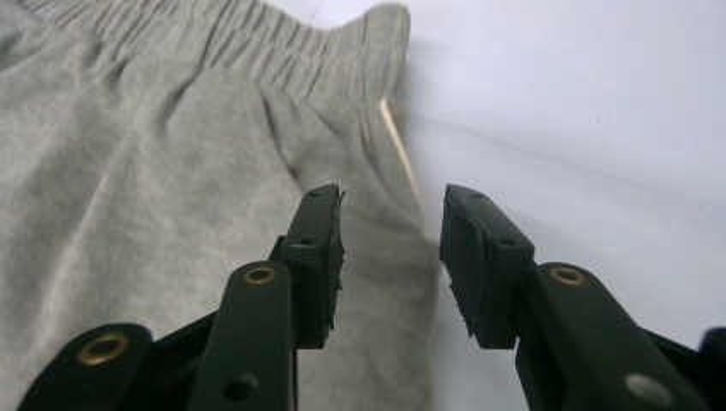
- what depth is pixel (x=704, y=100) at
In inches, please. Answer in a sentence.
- From the viewpoint of this photo, pixel (x=704, y=100) is 5.8 inches away.
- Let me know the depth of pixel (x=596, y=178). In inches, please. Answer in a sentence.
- Seen from the camera, pixel (x=596, y=178) lies at a depth of 5.6 inches.
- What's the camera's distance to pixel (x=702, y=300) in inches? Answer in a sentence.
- Pixel (x=702, y=300) is at a depth of 4.9 inches.
